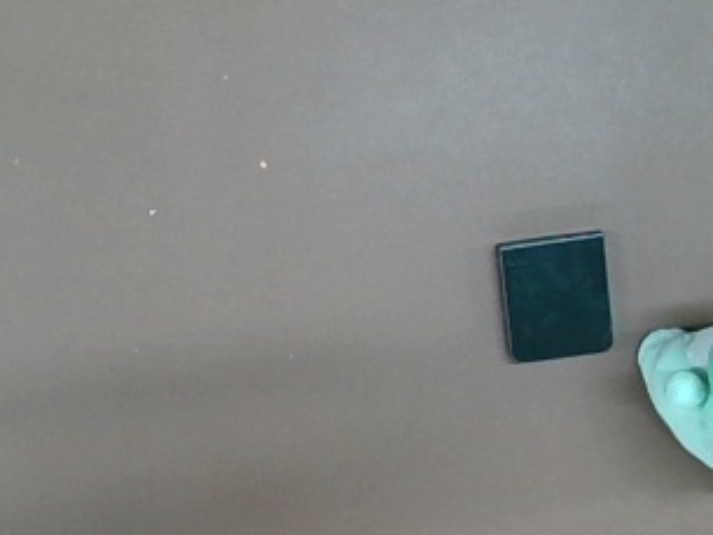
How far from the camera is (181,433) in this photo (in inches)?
25.28

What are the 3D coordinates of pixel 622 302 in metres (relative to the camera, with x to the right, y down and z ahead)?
(0.185, 0.025, 0.626)

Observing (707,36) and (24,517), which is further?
(24,517)

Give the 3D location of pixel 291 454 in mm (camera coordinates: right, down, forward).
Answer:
(-47, 135, 641)

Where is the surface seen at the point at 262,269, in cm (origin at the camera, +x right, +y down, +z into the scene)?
(-6.4, 0.3, 63.2)

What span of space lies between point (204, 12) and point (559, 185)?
0.862 ft

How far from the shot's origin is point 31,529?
0.65m

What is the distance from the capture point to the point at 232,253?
2.073ft

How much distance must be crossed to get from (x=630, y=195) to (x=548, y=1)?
0.14 m

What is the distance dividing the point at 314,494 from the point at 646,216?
11.92 inches

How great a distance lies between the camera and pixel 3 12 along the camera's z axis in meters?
0.62

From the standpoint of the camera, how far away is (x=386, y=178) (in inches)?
24.60

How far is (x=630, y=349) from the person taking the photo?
2.060 feet

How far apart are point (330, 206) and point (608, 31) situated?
0.709 ft

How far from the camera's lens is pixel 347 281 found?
0.63 meters

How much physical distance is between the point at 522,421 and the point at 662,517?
0.415 feet

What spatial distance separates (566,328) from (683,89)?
17.5 cm

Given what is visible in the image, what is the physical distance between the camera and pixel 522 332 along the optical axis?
623 millimetres

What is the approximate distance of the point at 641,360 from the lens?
0.62 m
